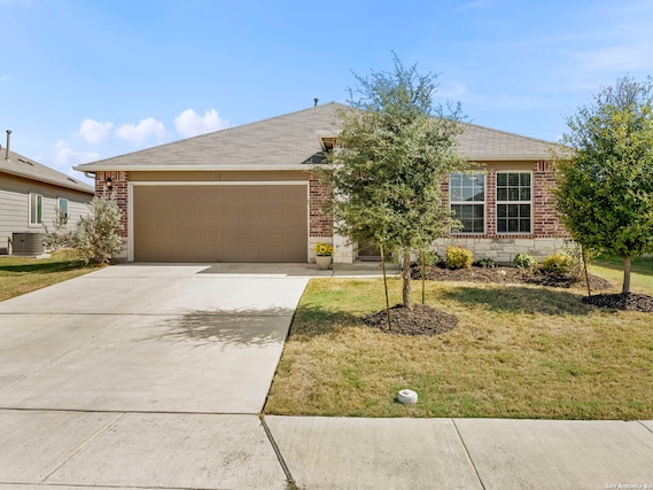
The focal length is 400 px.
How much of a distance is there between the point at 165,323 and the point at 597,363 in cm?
610

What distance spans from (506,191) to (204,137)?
10376 mm

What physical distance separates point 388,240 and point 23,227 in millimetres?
17707

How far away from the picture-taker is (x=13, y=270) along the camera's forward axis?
1199 centimetres

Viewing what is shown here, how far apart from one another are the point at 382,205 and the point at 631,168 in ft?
15.6

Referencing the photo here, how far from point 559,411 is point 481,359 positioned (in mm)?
1242

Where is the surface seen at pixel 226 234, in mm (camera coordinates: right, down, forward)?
(-3140, -332, 12661)

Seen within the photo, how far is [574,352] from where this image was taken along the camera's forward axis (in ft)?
16.6

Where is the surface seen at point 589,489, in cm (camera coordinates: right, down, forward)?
(172, 159, 256)

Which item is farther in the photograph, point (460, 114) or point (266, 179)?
point (266, 179)

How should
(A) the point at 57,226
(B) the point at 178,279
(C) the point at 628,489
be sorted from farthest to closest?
(A) the point at 57,226
(B) the point at 178,279
(C) the point at 628,489

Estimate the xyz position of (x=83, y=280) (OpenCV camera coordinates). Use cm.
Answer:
(-583, 85, 971)

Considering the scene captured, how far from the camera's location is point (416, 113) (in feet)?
20.2

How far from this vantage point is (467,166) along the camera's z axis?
6567 mm

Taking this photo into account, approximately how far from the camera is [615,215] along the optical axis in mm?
7050

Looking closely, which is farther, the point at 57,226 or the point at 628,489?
the point at 57,226

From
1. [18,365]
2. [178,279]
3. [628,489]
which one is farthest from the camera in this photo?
[178,279]

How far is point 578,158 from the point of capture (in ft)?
24.5

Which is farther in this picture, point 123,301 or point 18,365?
point 123,301

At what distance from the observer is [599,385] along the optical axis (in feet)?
13.7

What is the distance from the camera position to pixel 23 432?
340 centimetres

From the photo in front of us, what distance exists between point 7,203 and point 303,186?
1257 cm

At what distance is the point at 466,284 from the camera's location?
29.5ft
